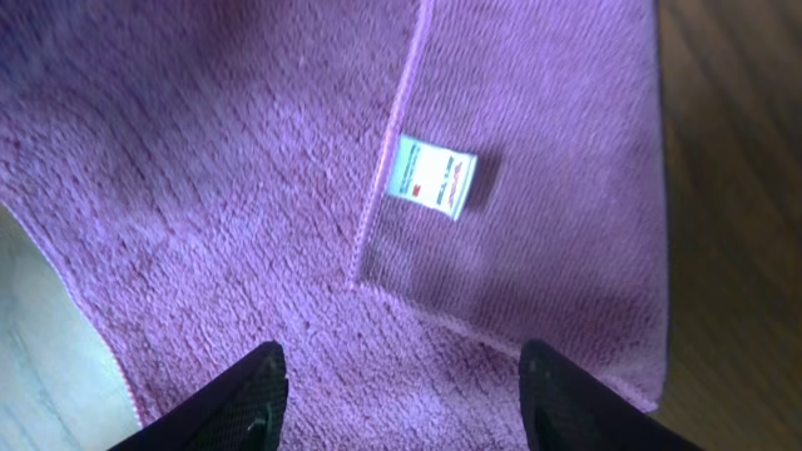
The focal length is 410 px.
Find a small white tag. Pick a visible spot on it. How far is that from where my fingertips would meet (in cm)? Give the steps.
Where the fingertips would meet: pixel (396, 373), depth ≈ 9.5 cm
Small white tag: pixel (436, 177), depth ≈ 14.9 cm
Ahead = object depth − fingertip depth = 14.9 − 9.5 = 5.4 cm
Right of the fingertips ≈ 1.5 cm
Down from the fingertips ≈ -5.2 cm
Straight-line distance = √(ahead² + right² + down²) = √(5.4² + 1.5² + (-5.2)²) = 7.6 cm
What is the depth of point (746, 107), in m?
0.14
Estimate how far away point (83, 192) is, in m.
0.16
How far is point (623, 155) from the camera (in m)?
0.14
